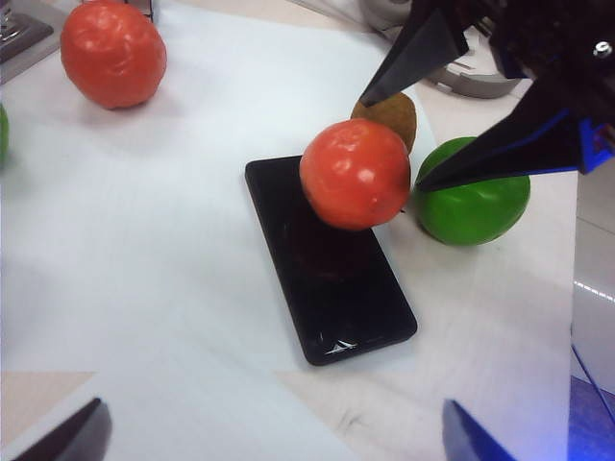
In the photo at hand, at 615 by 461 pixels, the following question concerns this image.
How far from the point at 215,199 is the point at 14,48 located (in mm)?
219

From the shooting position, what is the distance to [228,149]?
1.188 feet

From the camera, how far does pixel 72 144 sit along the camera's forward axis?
33.3 cm

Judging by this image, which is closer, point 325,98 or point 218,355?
point 218,355

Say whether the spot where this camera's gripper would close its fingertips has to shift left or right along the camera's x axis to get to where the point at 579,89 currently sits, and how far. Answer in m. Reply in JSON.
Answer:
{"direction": "right", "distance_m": 0.125}

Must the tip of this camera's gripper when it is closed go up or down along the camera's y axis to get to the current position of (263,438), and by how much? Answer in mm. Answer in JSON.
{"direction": "down", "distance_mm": 79}

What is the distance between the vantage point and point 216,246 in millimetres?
309

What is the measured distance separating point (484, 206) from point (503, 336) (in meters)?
0.097

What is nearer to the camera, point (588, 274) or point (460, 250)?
point (460, 250)

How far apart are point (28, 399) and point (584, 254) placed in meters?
1.647

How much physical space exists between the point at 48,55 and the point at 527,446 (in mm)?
478

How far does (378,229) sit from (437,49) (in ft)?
0.447

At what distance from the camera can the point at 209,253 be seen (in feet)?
1.001

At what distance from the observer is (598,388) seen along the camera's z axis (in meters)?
1.197

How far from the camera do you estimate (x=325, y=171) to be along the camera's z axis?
280 millimetres

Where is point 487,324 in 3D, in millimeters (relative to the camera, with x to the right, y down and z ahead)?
(126, 68, 320)

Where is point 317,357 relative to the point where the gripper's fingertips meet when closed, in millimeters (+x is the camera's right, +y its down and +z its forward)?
(10, 40, 176)

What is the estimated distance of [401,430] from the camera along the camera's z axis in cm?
26.6

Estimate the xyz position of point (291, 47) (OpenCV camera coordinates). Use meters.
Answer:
(-0.025, -0.193, 0.458)

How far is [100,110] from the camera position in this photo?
356mm

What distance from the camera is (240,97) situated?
0.400 metres

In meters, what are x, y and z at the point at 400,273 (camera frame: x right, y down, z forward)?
(0.064, 0.031, 0.329)

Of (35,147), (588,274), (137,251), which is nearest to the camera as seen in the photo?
(137,251)

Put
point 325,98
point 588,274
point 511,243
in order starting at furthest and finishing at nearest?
point 588,274, point 325,98, point 511,243

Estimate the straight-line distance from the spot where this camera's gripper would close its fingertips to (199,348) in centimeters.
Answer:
18.7

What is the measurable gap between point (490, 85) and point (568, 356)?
287 mm

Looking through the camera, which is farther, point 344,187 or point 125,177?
point 125,177
